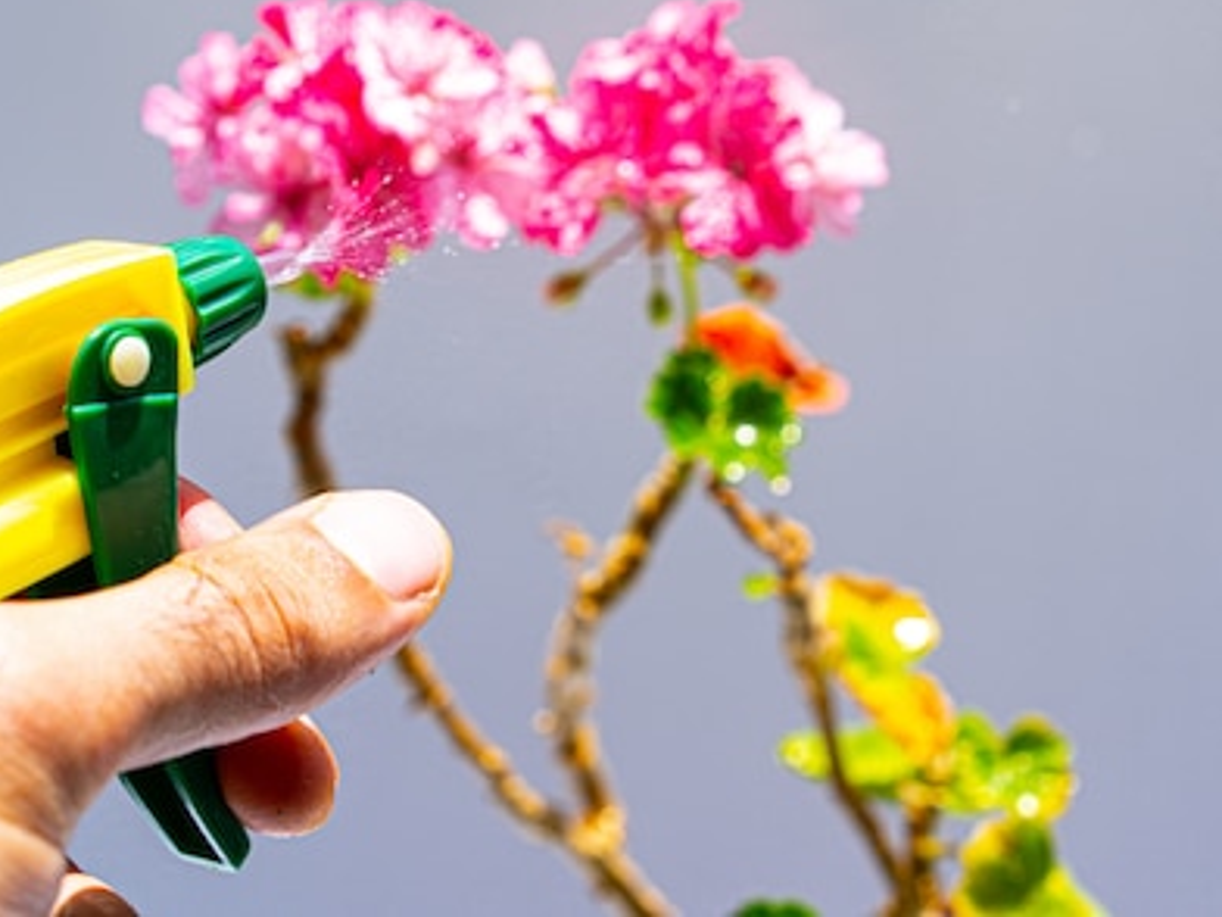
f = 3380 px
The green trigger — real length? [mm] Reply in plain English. The length of the green trigger is about 80 mm.
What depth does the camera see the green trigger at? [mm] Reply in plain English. The green trigger sits 498 mm from the camera.
